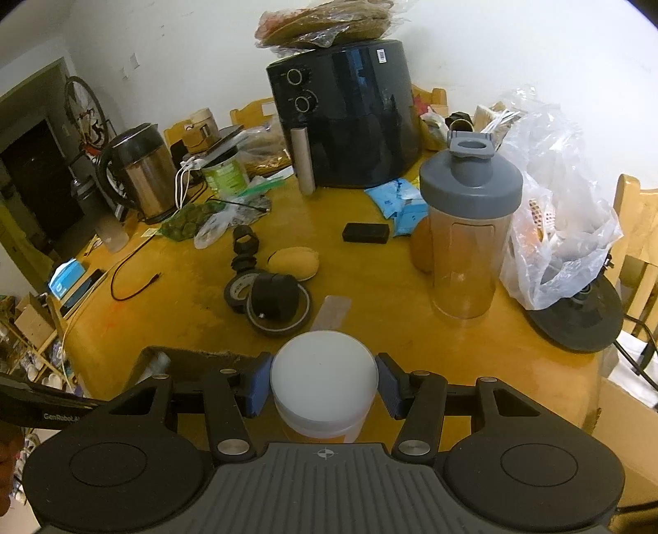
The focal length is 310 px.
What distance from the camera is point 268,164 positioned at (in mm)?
744

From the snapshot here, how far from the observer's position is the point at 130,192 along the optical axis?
0.686m

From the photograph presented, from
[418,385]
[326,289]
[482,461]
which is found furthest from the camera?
[326,289]

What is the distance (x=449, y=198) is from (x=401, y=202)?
275mm

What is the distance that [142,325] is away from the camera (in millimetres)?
449

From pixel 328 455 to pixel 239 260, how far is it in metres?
0.417

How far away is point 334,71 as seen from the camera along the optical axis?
42.5 cm

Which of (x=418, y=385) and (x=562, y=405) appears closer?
(x=418, y=385)

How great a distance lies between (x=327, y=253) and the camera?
46.6 cm

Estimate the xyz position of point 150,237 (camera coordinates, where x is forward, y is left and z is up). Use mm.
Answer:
(680, 439, 121)

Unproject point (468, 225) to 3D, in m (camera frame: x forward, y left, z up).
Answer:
(0.224, -0.114, 0.048)

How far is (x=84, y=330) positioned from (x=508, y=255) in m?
0.734

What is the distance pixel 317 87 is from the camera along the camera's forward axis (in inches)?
17.83

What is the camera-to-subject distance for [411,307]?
0.358m

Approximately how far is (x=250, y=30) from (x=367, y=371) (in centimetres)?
120.4

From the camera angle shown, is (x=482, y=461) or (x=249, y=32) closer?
(x=482, y=461)

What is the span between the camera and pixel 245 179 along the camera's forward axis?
692mm

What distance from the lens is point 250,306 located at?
38.3cm

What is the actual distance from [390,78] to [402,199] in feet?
0.770

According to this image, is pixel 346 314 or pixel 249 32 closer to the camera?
pixel 346 314

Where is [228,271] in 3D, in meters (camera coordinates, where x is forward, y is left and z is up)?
(0.494, 0.160, 0.023)

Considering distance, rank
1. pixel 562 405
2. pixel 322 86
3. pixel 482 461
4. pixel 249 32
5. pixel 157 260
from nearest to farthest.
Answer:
pixel 482 461 < pixel 562 405 < pixel 322 86 < pixel 157 260 < pixel 249 32
